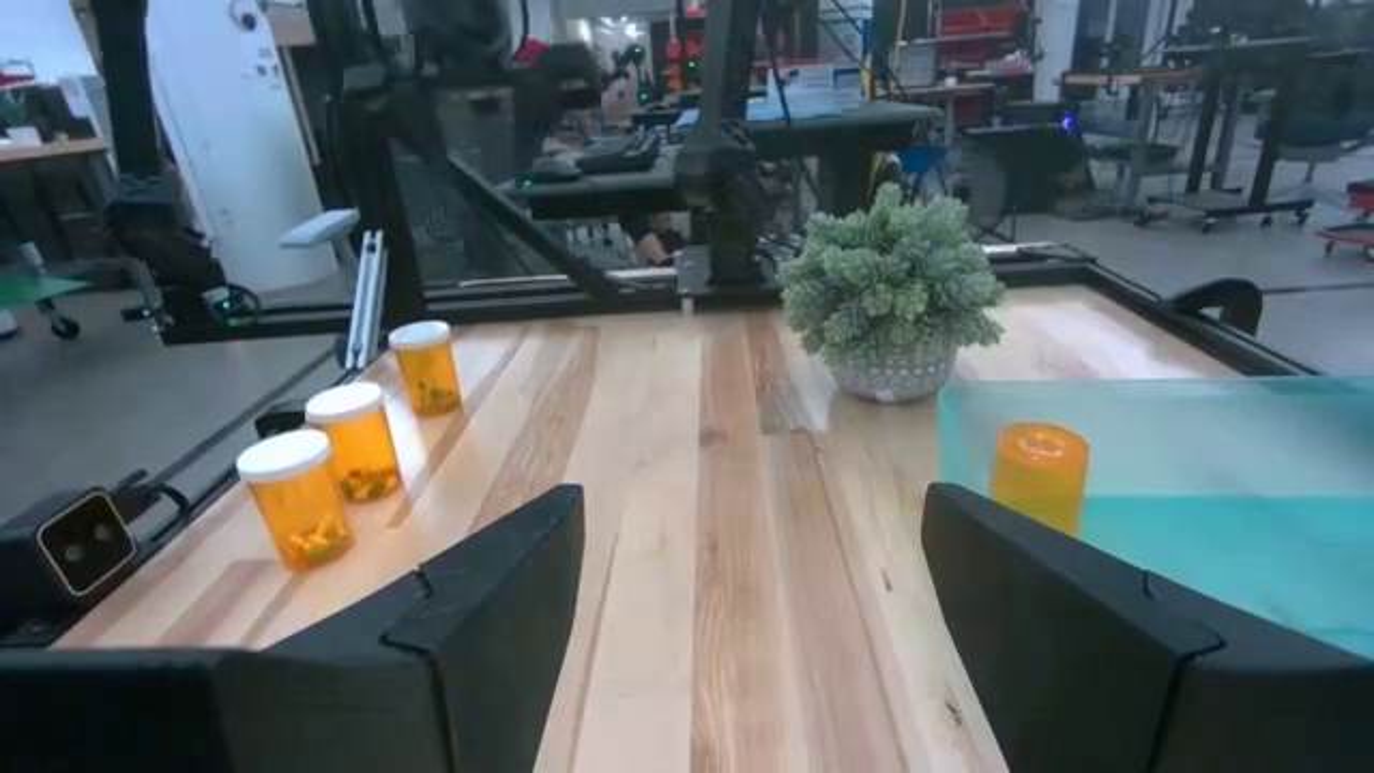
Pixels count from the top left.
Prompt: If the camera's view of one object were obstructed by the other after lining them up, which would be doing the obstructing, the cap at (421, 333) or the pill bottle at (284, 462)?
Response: the pill bottle

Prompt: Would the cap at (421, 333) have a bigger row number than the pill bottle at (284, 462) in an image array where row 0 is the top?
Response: no

